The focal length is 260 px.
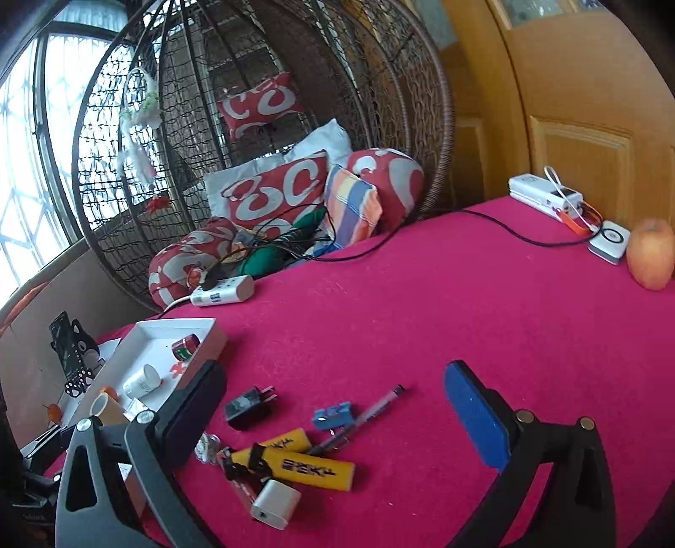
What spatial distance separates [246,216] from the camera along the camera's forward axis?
80.2cm

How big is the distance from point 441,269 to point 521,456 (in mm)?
297

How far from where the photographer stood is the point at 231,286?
42.3cm

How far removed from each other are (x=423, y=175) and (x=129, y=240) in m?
0.81

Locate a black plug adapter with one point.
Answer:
(247, 407)

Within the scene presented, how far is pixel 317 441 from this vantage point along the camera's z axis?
0.631ft

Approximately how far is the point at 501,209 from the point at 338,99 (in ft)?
2.37

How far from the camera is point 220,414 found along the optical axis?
9.58 inches

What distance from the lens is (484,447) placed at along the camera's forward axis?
0.217 ft

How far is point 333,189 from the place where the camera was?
61.5 cm

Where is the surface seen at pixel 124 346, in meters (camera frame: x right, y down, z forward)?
(-0.410, 0.119, 0.374)

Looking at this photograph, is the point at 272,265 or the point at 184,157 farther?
the point at 184,157

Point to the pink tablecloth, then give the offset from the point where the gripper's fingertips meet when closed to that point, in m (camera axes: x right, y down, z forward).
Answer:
(421,316), offset (0.094, -0.002, 0.142)

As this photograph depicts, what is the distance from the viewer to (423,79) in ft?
1.40

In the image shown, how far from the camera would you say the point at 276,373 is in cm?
27.4

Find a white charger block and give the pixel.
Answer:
[274,504]

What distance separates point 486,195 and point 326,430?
65.2 centimetres

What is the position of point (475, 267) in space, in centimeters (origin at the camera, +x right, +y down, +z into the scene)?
(18.2, -2.3, 29.9)

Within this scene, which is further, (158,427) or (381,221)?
(381,221)

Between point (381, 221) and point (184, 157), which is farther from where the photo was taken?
point (184, 157)
